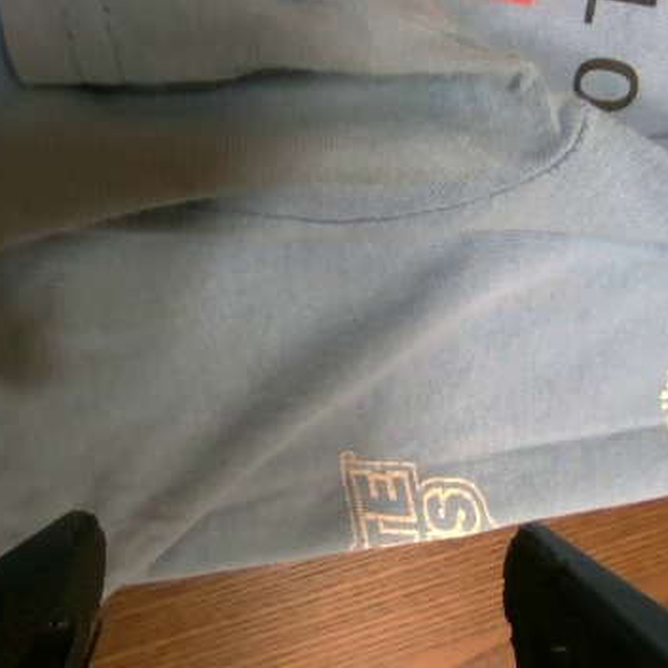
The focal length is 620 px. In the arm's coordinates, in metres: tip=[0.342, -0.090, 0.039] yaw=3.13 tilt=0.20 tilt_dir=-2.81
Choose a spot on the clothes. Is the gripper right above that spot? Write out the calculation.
Clothes: pixel (268, 327)
Going straight down, the gripper lands at: (265, 398)
Error right in the image ≈ 0.001 m
Error up in the image ≈ 0.018 m
Image right, in the arm's axes = (cos(yaw), sin(yaw)) = (cos(3.13), sin(3.13)) = (-1.000, 0.012)
Image up, in the arm's axes = (-sin(yaw), cos(yaw)) = (-0.012, -1.000)
Move = error right × image right + error up × image up = 0.001 × (-1.000, 0.012) + 0.018 × (-0.012, -1.000) = (-0.001, -0.018) m
Target = tip + move = (0.342, -0.090) + (-0.001, -0.018) = (0.341, -0.108) m
Distance to move = √((-0.001)² + (-0.018)²) = 0.018 m
Lined up (within 0.02 m)? 0.018 < 0.02, so yes
